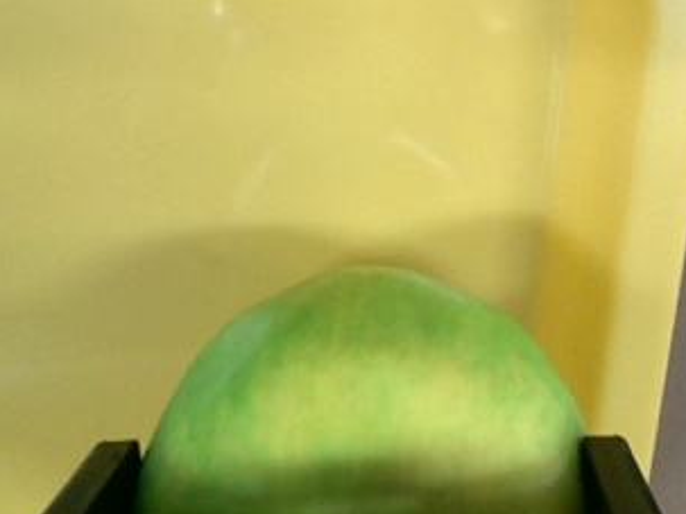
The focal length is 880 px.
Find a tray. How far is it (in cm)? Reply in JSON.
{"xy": [32, 121], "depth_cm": 18.1}
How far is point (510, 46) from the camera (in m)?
0.185
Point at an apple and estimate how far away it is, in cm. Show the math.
Location: (358, 494)
Opposite edges: (141, 476), (580, 476)
Size in the image = 580 − 141 = 439 px
Actual size ≈ 7.0 cm
Depth = focal length × actual size ÷ size in the image = 880 × 7.0 ÷ 439 = 14.0 cm
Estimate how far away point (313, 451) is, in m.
0.130
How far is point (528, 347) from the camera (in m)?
0.155
